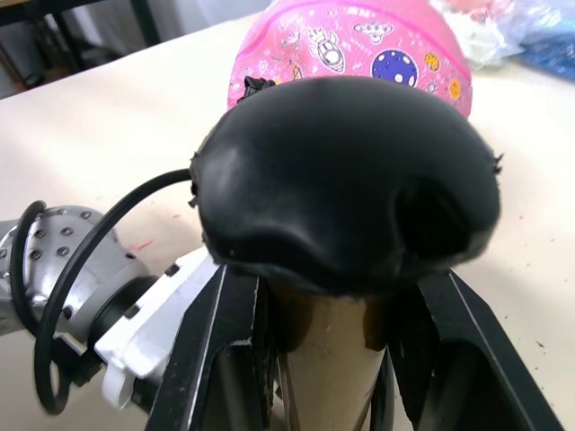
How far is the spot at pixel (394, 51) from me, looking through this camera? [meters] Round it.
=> ~0.17 m
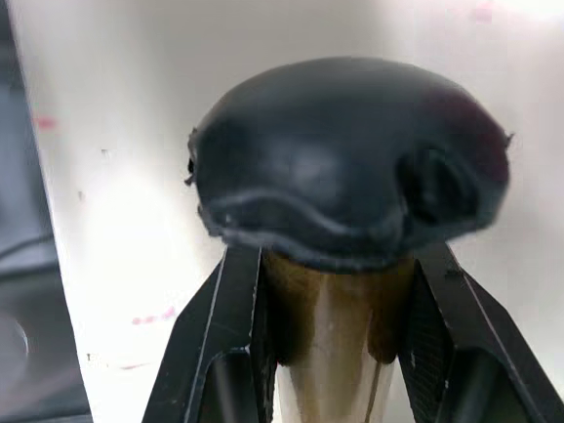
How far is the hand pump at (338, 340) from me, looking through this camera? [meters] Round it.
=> ~0.07 m
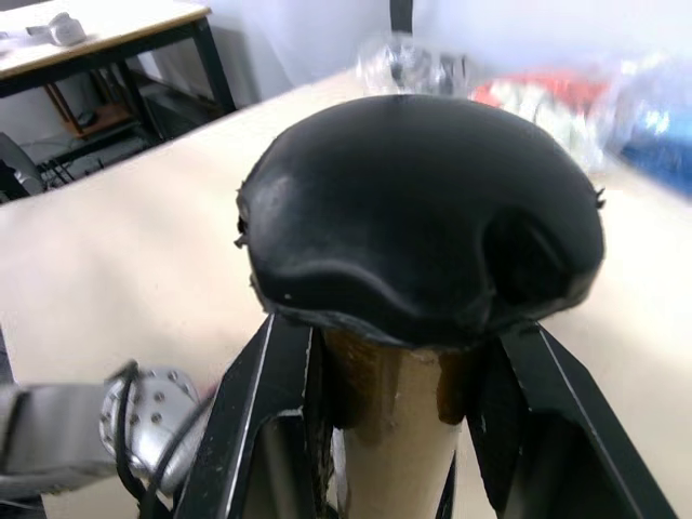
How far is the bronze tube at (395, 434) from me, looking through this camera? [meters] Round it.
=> ~0.07 m
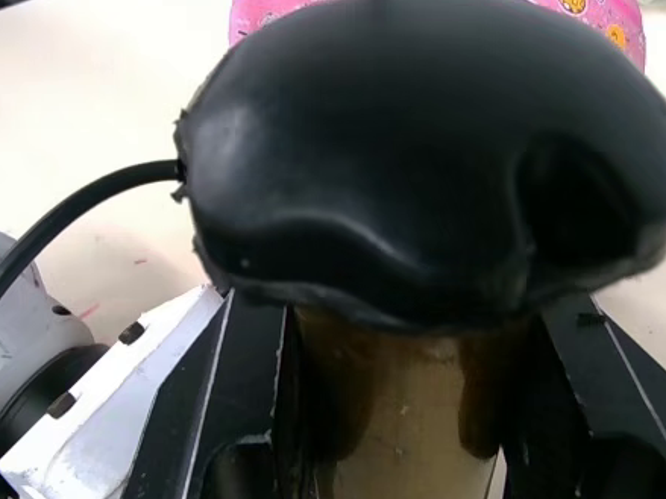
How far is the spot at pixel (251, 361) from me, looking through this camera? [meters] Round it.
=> ~0.06 m
